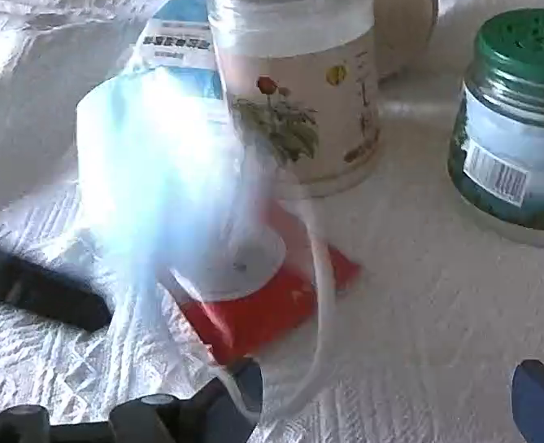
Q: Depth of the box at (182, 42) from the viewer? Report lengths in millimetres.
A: 348 mm, roughly.
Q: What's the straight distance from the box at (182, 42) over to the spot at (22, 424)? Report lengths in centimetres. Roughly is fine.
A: I'd say 30 cm.
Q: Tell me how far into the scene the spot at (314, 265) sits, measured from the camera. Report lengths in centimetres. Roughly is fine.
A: 24 cm, roughly.
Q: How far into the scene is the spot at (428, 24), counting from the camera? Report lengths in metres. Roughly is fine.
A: Close to 0.31 m.
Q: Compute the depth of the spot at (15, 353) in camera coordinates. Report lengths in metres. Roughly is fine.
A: Looks like 0.24 m.
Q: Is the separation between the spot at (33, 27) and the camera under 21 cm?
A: No
